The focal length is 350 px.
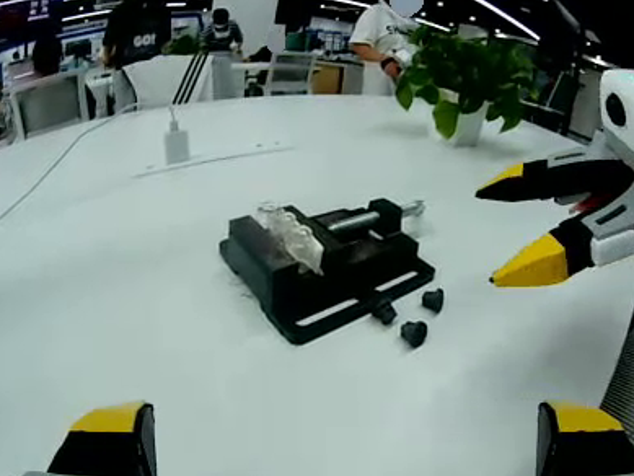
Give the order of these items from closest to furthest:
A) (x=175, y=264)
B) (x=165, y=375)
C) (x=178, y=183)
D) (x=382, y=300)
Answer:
(x=165, y=375), (x=382, y=300), (x=175, y=264), (x=178, y=183)

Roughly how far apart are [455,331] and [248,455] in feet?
0.561

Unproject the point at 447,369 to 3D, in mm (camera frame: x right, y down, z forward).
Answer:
(87, 87, 207)

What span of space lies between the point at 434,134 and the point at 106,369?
84.2 cm

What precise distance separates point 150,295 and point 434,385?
219mm

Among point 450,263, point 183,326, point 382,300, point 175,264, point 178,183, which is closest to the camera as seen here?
point 183,326

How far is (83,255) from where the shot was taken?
28.7 centimetres

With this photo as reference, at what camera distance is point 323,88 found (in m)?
4.387

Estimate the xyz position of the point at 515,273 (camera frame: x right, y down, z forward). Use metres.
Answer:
(0.100, 0.017, 0.153)

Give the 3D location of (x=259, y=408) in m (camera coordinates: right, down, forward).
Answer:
(-0.034, 0.096, 0.177)

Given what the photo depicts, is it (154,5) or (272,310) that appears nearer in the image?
(272,310)

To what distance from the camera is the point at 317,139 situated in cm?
66.9

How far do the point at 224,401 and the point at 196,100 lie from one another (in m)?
1.118

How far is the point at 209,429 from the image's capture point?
0.527 ft

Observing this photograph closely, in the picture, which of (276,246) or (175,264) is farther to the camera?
(175,264)

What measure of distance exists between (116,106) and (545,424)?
47.03 inches

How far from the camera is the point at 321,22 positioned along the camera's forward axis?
16.881 ft

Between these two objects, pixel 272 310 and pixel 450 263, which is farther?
pixel 450 263

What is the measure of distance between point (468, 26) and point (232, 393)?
6417mm

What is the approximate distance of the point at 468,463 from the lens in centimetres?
14.6

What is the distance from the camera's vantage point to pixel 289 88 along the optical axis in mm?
3076

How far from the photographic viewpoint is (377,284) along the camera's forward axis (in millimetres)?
279

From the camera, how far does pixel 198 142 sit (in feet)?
1.993
